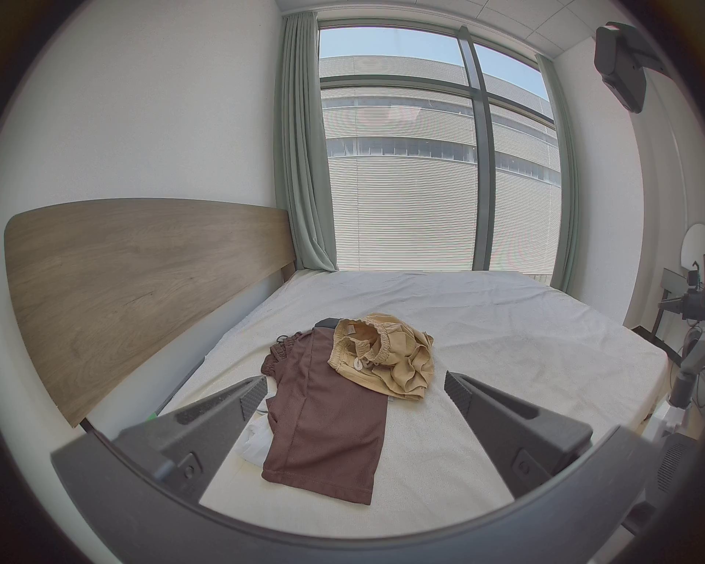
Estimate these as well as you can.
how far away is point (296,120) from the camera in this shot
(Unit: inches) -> Point (296,120) sits about 42.7 inches away.
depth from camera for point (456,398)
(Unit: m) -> Around 0.080 metres.
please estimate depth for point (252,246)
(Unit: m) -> About 0.873 metres from the camera.
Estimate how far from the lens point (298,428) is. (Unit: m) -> Roughly 0.277 metres from the viewpoint.
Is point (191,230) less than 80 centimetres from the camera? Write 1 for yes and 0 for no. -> 1
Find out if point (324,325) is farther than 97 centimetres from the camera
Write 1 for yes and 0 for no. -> 0
